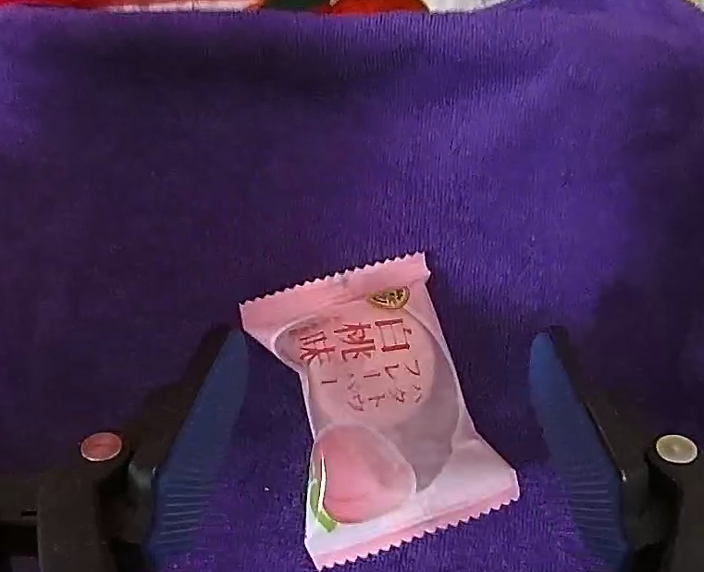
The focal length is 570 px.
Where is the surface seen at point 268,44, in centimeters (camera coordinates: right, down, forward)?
(-2.6, -7.3, 16.2)

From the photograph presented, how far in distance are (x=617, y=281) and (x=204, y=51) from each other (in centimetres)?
14.4

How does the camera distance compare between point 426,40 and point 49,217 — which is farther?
point 49,217

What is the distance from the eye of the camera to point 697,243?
0.14 meters

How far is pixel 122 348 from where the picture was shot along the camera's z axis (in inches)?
6.58

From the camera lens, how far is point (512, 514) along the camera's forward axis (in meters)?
0.15

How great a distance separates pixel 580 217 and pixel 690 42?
67 mm

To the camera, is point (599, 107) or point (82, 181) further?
point (82, 181)

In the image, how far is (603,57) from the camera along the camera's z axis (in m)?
0.15

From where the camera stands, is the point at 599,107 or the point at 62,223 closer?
the point at 599,107

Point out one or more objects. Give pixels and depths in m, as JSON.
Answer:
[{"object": "pink sweet wrapper", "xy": [389, 421], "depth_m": 0.139}]

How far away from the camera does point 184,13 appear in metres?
0.16

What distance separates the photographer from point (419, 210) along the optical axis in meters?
0.17

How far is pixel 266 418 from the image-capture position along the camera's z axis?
0.518 ft

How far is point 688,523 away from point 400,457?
8.1 cm

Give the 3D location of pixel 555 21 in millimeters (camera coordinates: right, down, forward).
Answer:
(62, -79, 152)

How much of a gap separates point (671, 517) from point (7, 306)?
0.20 metres

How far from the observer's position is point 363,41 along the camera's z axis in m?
0.16
